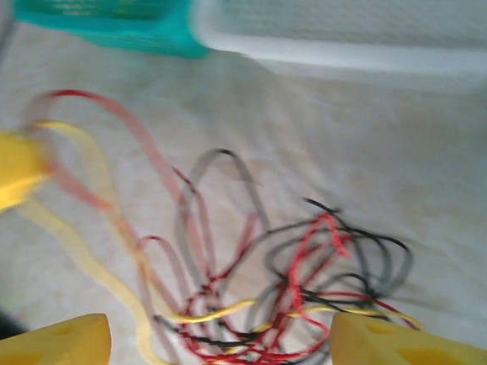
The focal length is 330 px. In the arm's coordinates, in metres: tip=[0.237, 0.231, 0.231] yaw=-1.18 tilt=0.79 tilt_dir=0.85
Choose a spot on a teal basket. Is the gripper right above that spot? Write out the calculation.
Teal basket: pixel (144, 25)
Spot straight below the gripper: (320, 299)
Gap right in the picture ≈ -0.123 m
Gap up in the picture ≈ 0.242 m
Picture right, in the arm's axes = (cos(yaw), sin(yaw)) = (cos(-1.18), sin(-1.18)) = (0.381, -0.925)
Picture up, in the arm's axes = (-sin(yaw), cos(yaw)) = (0.925, 0.381)
Move = gap right · picture right + gap up · picture up = -0.123 · (0.381, -0.925) + 0.242 · (0.925, 0.381) = (0.177, 0.206) m
Target = tip + move = (0.237, 0.231) + (0.177, 0.206) = (0.414, 0.437) m
Length of the move = √(0.177² + 0.206²) = 0.272 m
Lined up (within 0.02 m)? 0.272 ≥ 0.02, so no
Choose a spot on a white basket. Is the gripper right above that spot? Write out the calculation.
White basket: pixel (378, 55)
Spot straight below the gripper: (320, 299)
Gap right in the picture ≈ 0.061 m
Gap up in the picture ≈ 0.156 m
Picture right, in the arm's axes = (cos(yaw), sin(yaw)) = (cos(-1.18), sin(-1.18)) = (0.381, -0.925)
Picture up, in the arm's axes = (-sin(yaw), cos(yaw)) = (0.925, 0.381)
Move = gap right · picture right + gap up · picture up = 0.061 · (0.381, -0.925) + 0.156 · (0.925, 0.381) = (0.168, 0.003) m
Target = tip + move = (0.237, 0.231) + (0.168, 0.003) = (0.405, 0.234) m
Length of the move = √(0.168² + 0.003²) = 0.168 m
Lined up (within 0.02 m)? 0.168 ≥ 0.02, so no
